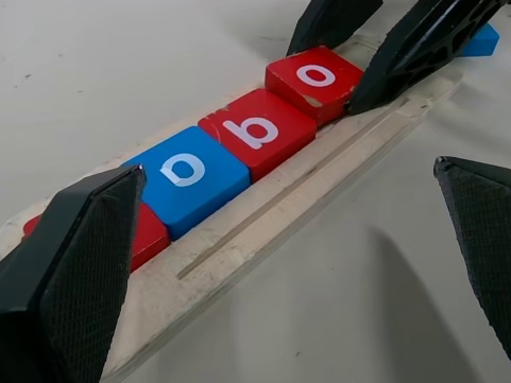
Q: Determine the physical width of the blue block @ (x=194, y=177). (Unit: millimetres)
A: Around 31mm, I'd say.
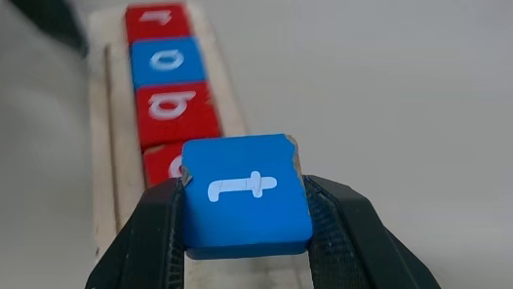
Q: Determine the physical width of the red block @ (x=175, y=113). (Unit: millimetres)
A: Around 30mm, I'd say.
